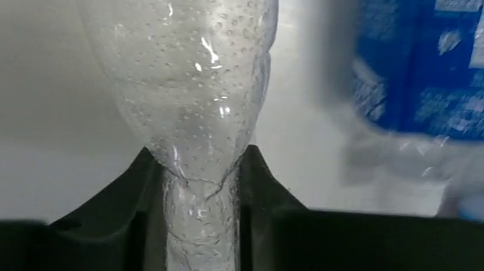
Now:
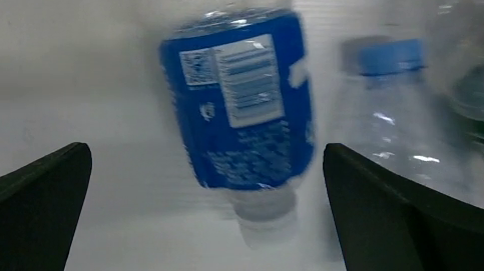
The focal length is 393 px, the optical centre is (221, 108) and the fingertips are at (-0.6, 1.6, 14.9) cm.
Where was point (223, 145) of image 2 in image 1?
[447, 87]
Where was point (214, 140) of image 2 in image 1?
[437, 79]
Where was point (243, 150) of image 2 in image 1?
[467, 95]
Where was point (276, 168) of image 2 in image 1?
out of view
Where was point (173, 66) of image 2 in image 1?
out of view
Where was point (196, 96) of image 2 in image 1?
[439, 24]
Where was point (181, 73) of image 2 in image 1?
out of view
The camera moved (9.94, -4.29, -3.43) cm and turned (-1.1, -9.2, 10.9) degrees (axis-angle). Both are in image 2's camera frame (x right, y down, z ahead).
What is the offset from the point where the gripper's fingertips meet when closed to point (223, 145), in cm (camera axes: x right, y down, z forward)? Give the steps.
Match in image 1: (447, 87)
Lens distortion: small
Corrected for the turn = (447, 87) rotated by (1.1, 9.2, -10.9) degrees = (530, 23)
Disparity in x = 530 - 223 = 307 px
Pixels from centre = 530 - 221 = 309 px
Depth = (focal length × move right - pixels from centre × move ahead) / disparity = (393 × 9.94 - 309 × (-3.43)) / 307 = (3906.42 - (-1059.87)) / 307 = 4966.29 / 307 = 16.2 cm
Right of the camera = (x - centre x) × depth / focal length = (223 - 221) × 16.2 / 393 = 0.1 cm
Down from the camera = (y - centre y) × depth / focal length = (145 - 108) × 16.2 / 393 = 1.5 cm
Offset = (right, down, depth) - fingertips = (0.1, 1.5, 16.2) - (-0.6, 1.6, 14.9) = (0.7, -0.1, 1.3) cm
Is that point where the fingertips would close? maybe
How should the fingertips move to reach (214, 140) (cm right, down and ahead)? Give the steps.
Match in image 1: (437, 79)
Lens distortion: small
Corrected for the turn = (437, 79) rotated by (1.1, 9.2, -10.9) degrees = (517, 16)
Disparity in x = 517 - 214 = 303 px
Pixels from centre = 517 - 221 = 296 px
Depth = (focal length × move right - pixels from centre × move ahead) / disparity = (393 × 9.94 - 296 × (-3.43)) / 303 = (3906.42 - (-1015.28)) / 303 = 4921.7 / 303 = 16.2 cm
Right of the camera = (x - centre x) × depth / focal length = (214 - 221) × 16.2 / 393 = -0.3 cm
Down from the camera = (y - centre y) × depth / focal length = (140 - 108) × 16.2 / 393 = 1.3 cm
Offset = (right, down, depth) - fingertips = (-0.3, 1.3, 16.2) - (-0.6, 1.6, 14.9) = (0.3, -0.3, 1.3) cm
Is that point where the fingertips would close? maybe
